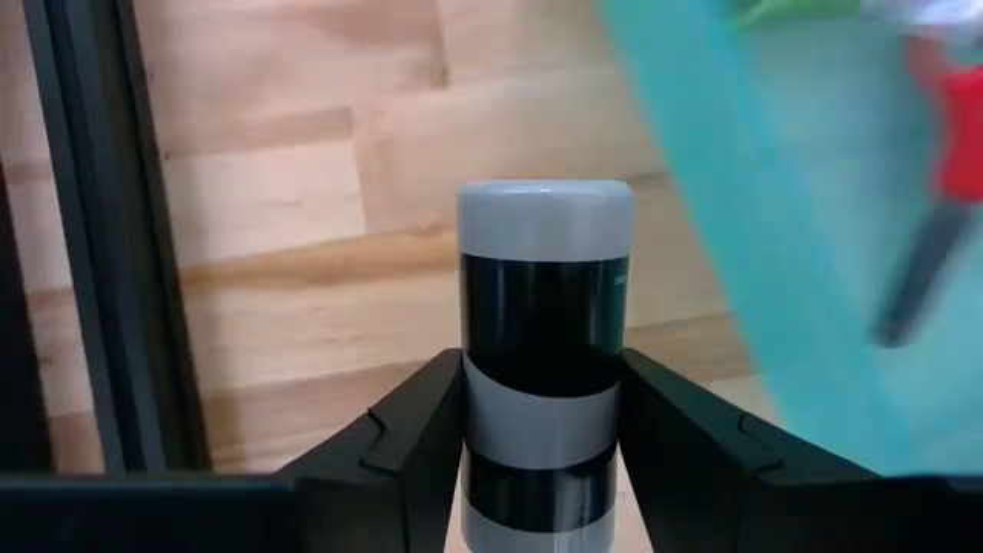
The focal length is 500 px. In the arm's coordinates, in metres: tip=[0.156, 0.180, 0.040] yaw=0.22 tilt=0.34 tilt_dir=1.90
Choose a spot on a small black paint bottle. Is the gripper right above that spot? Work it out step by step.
Small black paint bottle: at (547, 354)
Going straight down, the gripper lands at: (541, 368)
Offset right in the image ≈ 0.000 m
Offset up in the image ≈ 0.007 m
Image right, in the arm's axes = (cos(yaw), sin(yaw)) = (cos(0.22), sin(0.22)) = (0.976, 0.218)
Image up, in the arm's axes = (-sin(yaw), cos(yaw)) = (-0.218, 0.976)
Move = offset right × image right + offset up × image up = 0.000 × (0.976, 0.218) + 0.007 × (-0.218, 0.976) = (-0.002, 0.007) m
Goal = tip + move = (0.156, 0.180) + (-0.002, 0.007) = (0.154, 0.187) m
Length of the move = √((-0.002)² + 0.007²) = 0.007 m
Lined up (within 0.02 m)? 0.007 < 0.02, so yes
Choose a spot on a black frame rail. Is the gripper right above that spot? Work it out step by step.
Black frame rail: at (92, 231)
Going straight down, the gripper lands at: (541, 368)
Offset right in the image ≈ -0.135 m
Offset up in the image ≈ 0.034 m
Image right, in the arm's axes = (cos(yaw), sin(yaw)) = (cos(0.22), sin(0.22)) = (0.976, 0.218)
Image up, in the arm's axes = (-sin(yaw), cos(yaw)) = (-0.218, 0.976)
Move = offset right × image right + offset up × image up = -0.135 × (0.976, 0.218) + 0.034 × (-0.218, 0.976) = (-0.139, 0.004) m
Goal = tip + move = (0.156, 0.180) + (-0.139, 0.004) = (0.017, 0.184) m
Length of the move = √((-0.139)² + 0.004²) = 0.139 m
Lined up (within 0.02 m)? 0.139 ≥ 0.02, so no
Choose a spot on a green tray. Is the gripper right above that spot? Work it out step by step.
Green tray: at (768, 231)
Going straight down, the gripper lands at: (541, 368)
Offset right in the image ≈ 0.077 m
Offset up in the image ≈ 0.035 m
Image right, in the arm's axes = (cos(yaw), sin(yaw)) = (cos(0.22), sin(0.22)) = (0.976, 0.218)
Image up, in the arm's axes = (-sin(yaw), cos(yaw)) = (-0.218, 0.976)
Move = offset right × image right + offset up × image up = 0.077 × (0.976, 0.218) + 0.035 × (-0.218, 0.976) = (0.068, 0.051) m
Goal = tip + move = (0.156, 0.180) + (0.068, 0.051) = (0.224, 0.231) m
Length of the move = √(0.068² + 0.051²) = 0.085 m
Lined up (within 0.02 m)? 0.085 ≥ 0.02, so no
